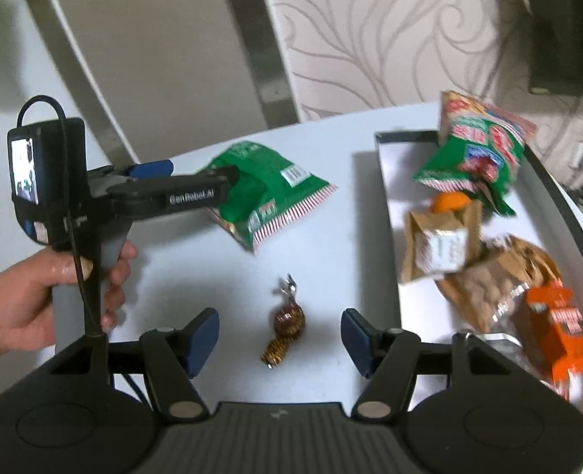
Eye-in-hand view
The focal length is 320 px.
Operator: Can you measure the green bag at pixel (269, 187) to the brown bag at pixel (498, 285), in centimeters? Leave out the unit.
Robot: 20.4
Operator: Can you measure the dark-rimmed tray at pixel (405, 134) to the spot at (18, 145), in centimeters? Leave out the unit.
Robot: 34.6
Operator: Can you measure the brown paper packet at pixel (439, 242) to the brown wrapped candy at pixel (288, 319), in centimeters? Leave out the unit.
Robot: 12.1
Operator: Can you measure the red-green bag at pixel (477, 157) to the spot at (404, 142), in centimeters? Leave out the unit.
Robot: 10.4
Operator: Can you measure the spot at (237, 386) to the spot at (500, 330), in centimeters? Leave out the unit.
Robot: 19.1
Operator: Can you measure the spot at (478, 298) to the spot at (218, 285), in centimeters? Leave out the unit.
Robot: 21.5
